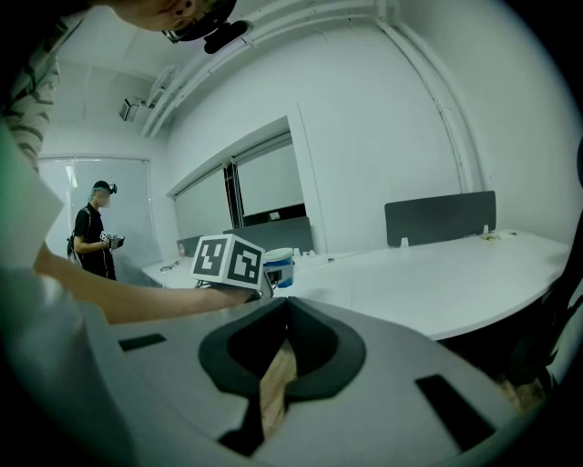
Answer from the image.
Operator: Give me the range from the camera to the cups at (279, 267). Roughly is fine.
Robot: 27 cm
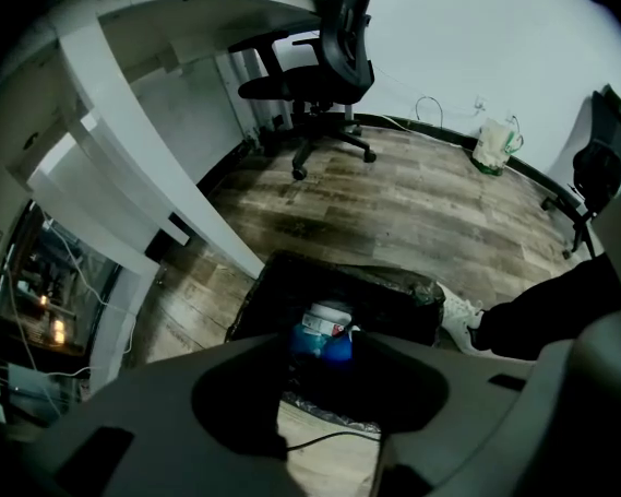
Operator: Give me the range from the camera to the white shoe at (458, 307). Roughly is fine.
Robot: 33 cm
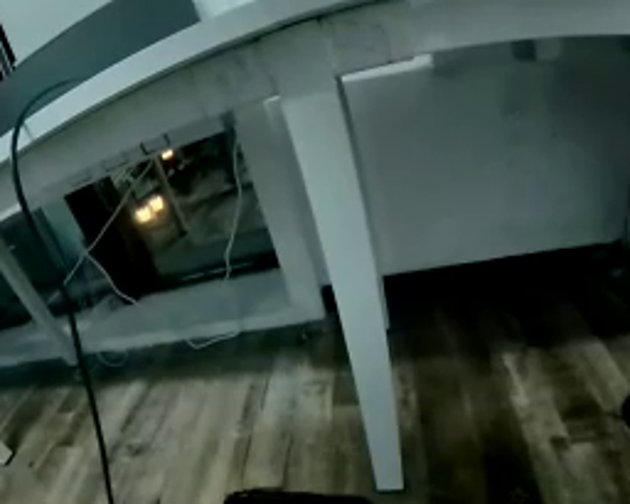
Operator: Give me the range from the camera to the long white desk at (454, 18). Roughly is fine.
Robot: 29 cm
